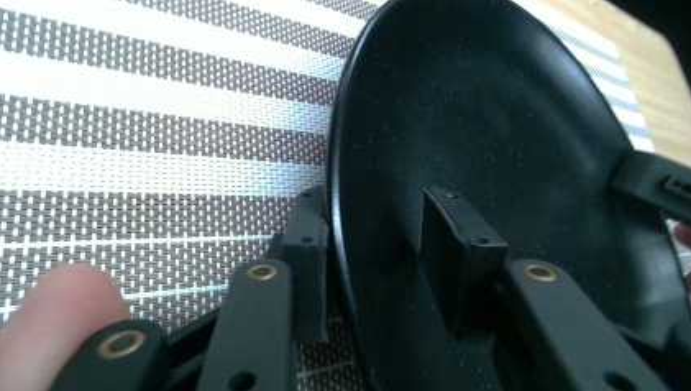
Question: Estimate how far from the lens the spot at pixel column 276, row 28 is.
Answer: Around 12.5 centimeters.

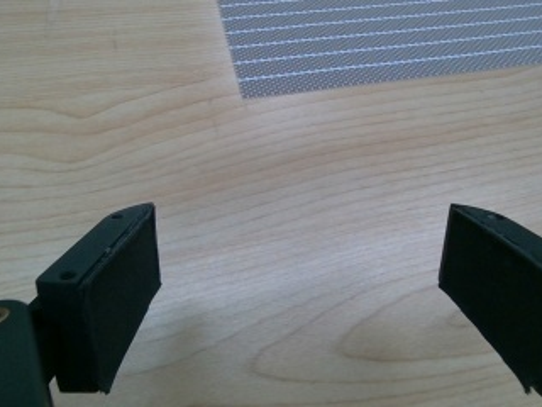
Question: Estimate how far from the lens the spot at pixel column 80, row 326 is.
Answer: Around 6.3 centimeters.

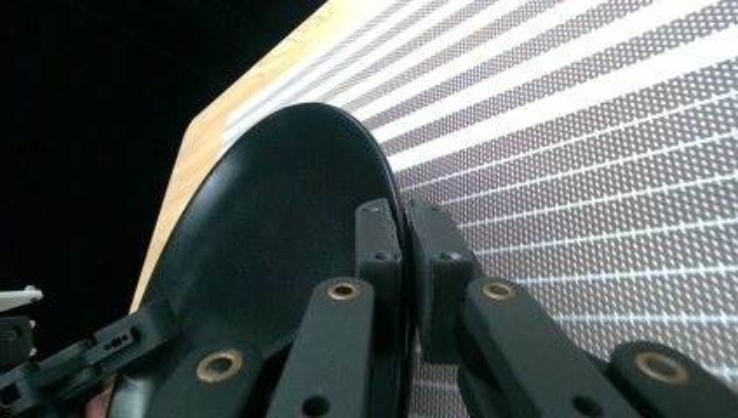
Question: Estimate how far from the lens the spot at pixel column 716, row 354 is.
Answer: Around 9.6 centimeters.

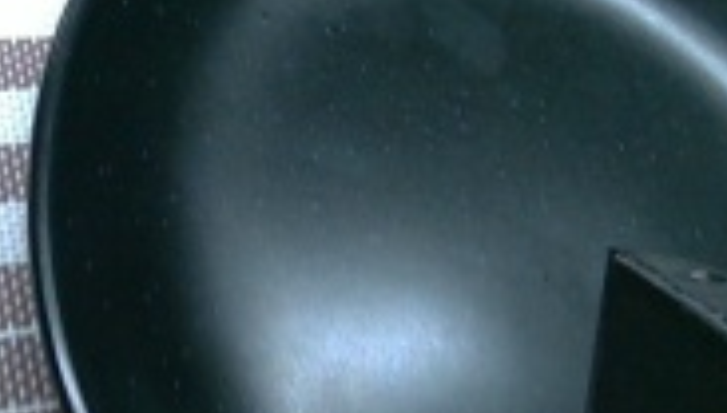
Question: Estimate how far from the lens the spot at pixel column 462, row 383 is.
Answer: Around 16.3 centimeters.

